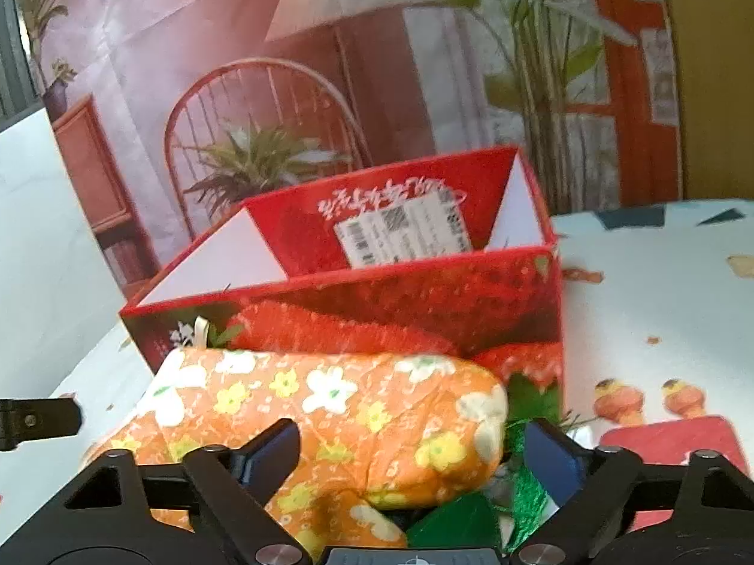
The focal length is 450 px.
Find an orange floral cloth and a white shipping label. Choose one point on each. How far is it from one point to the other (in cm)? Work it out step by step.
Orange floral cloth: pixel (394, 431), depth ≈ 20.6 cm
White shipping label: pixel (424, 226), depth ≈ 44.4 cm
Difference in the image plane ≈ 14.7 cm
Depth difference = 44.4 − 20.6 = 23.8 cm
Total distance = √(difference in the image plane² + depth difference²) = √(14.7² + 23.8²) = 28.0 cm
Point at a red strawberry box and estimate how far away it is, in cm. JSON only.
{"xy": [311, 294], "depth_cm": 24.4}
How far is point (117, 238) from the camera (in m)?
0.87
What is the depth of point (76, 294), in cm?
100.8
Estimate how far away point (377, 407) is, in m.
0.22
